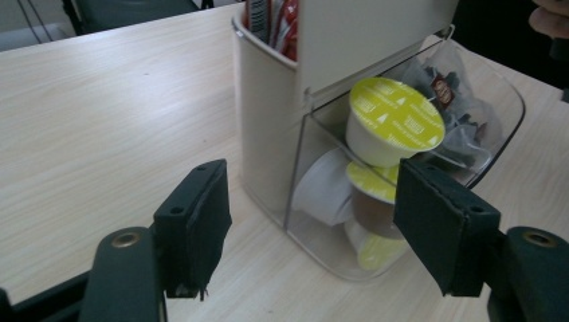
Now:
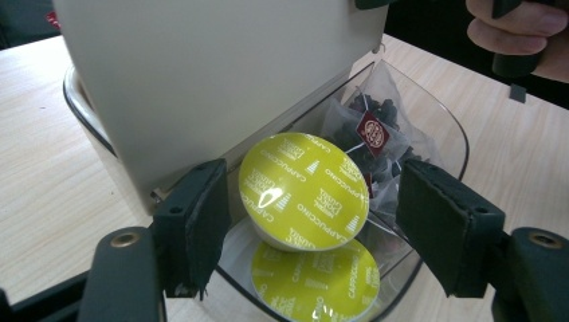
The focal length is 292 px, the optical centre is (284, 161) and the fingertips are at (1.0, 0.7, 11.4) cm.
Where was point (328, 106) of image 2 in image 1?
[404, 69]
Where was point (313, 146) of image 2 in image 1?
[400, 89]
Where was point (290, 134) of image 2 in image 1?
[382, 79]
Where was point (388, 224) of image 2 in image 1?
[455, 159]
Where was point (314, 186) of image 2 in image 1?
[403, 112]
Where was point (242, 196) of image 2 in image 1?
[353, 110]
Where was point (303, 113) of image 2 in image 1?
[388, 69]
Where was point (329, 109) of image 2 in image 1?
[406, 71]
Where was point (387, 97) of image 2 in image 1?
[451, 70]
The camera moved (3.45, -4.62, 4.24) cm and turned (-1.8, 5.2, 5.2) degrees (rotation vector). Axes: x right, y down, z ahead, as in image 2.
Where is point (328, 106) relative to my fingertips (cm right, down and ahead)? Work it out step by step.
In image 1: (404, 69)
Lens distortion: small
Corrected for the turn = (404, 69) rotated by (1.8, -5.2, -5.2) degrees = (366, 53)
Shift in y = 53 - 106 = -53 px
Pixels from centre = 53 - 161 = -108 px
Depth = (focal length × move down - pixels from centre × move ahead) / shift = (292 × (-4.62) - (-108) × 4.24) / (-53) = (-1349.04 - (-457.92)) / (-53) = -891.12 / (-53) = 16.8 cm
Right of the camera = (x - centre x) × depth / focal length = (328 - 284) × 16.8 / 292 = 2.5 cm
Down from the camera = (y - centre y) × depth / focal length = (106 - 161) × 16.8 / 292 = -3.2 cm
Offset = (right, down, depth) - fingertips = (2.5, -3.2, 16.8) - (1.0, 0.7, 11.4) = (1.5, -3.9, 5.4) cm
If I closed now, would that point be between the fingertips? no
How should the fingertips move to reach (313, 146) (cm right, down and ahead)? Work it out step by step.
In image 1: (400, 89)
Lens distortion: small
Corrected for the turn = (400, 89) rotated by (1.8, -5.2, -5.2) degrees = (364, 73)
Shift in y = 73 - 146 = -73 px
Pixels from centre = 73 - 161 = -88 px
Depth = (focal length × move down - pixels from centre × move ahead) / shift = (292 × (-4.62) - (-88) × 4.24) / (-73) = (-1349.04 - (-373.12)) / (-73) = -975.92 / (-73) = 13.4 cm
Right of the camera = (x - centre x) × depth / focal length = (313 - 284) × 13.4 / 292 = 1.3 cm
Down from the camera = (y - centre y) × depth / focal length = (146 - 161) × 13.4 / 292 = -0.7 cm
Offset = (right, down, depth) - fingertips = (1.3, -0.7, 13.4) - (1.0, 0.7, 11.4) = (0.3, -1.4, 2.0) cm
If I closed now, would that point be between the fingertips? no
